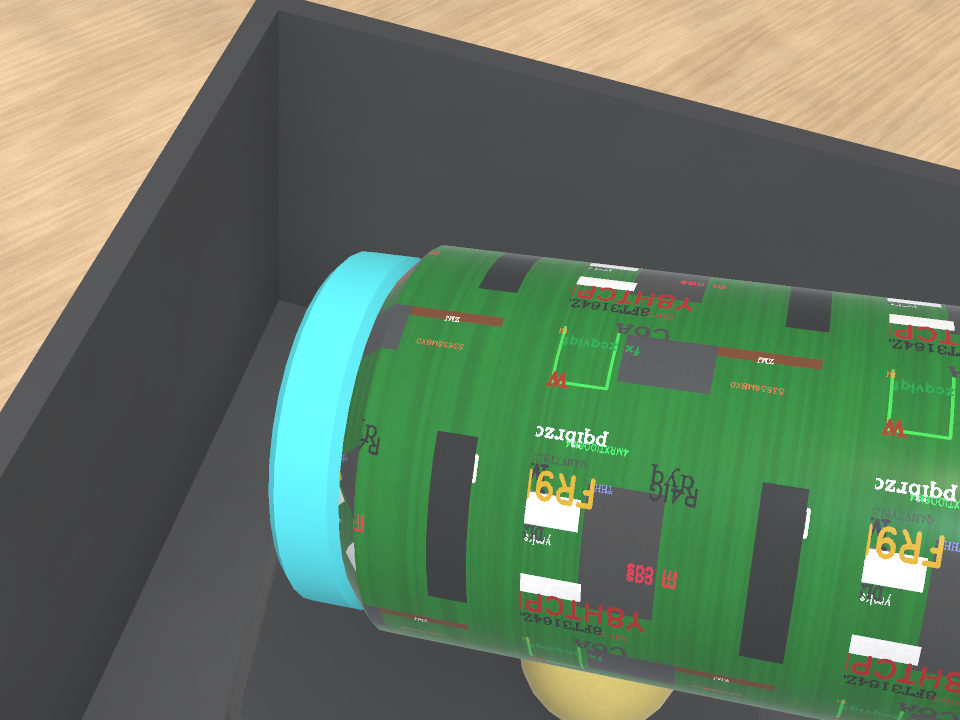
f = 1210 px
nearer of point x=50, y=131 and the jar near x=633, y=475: the jar near x=633, y=475
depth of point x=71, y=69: 470 mm
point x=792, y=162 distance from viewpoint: 316 mm
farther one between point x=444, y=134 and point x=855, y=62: point x=855, y=62
